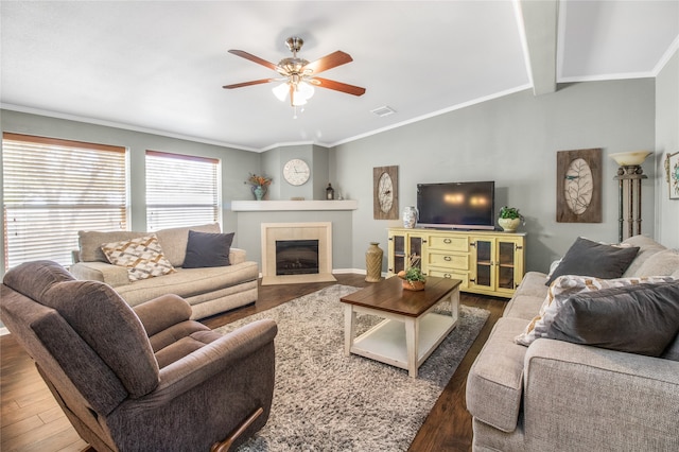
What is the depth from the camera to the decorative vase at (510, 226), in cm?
393.1
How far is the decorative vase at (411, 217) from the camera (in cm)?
473.8
